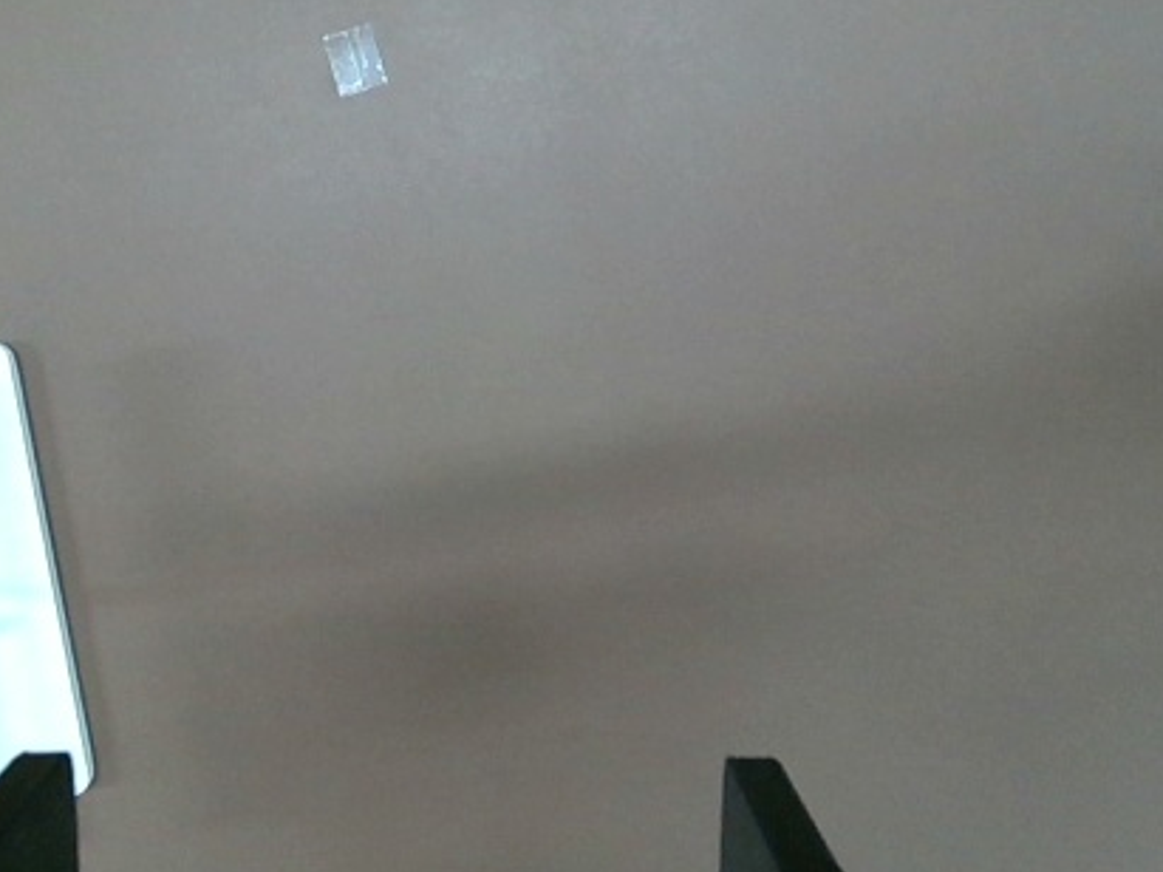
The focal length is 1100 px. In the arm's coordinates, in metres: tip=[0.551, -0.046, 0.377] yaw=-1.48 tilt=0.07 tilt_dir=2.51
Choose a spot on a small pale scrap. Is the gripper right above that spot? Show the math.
Small pale scrap: at (355, 52)
Spot straight below the gripper: (488, 379)
Error right in the image: about -0.063 m
Error up in the image: about 0.160 m
Image right, in the arm's axes = (cos(yaw), sin(yaw)) = (cos(-1.48), sin(-1.48)) = (0.091, -0.996)
Image up, in the arm's axes = (-sin(yaw), cos(yaw)) = (0.996, 0.091)
Move = error right * image right + error up * image up = -0.063 * (0.091, -0.996) + 0.160 * (0.996, 0.091) = (0.154, 0.077) m
New position = tip + move = (0.551, -0.046) + (0.154, 0.077) = (0.705, 0.031) m
Length of the move = sqrt(0.154^2 + 0.077^2) = 0.172 m
Lined up (within 0.02 m)? 0.172 >= 0.02, so no
